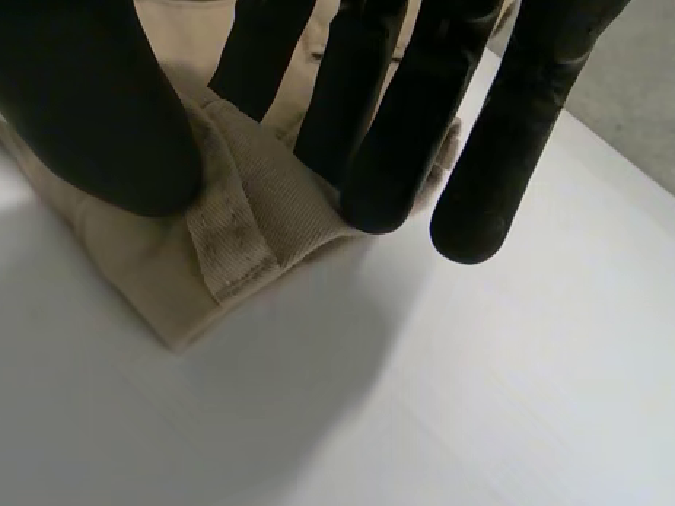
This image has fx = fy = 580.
How far does the camera sit from the surface at x=623, y=51? -> 577 millimetres
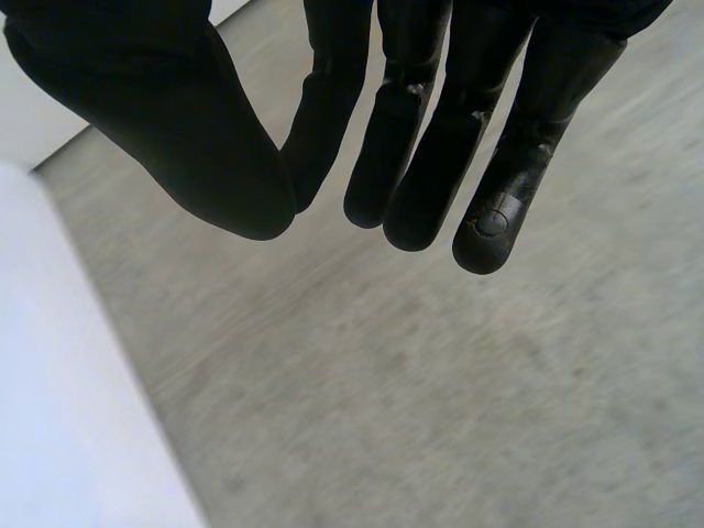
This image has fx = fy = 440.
How far does the camera sit from the surface at x=155, y=405? -> 742 millimetres
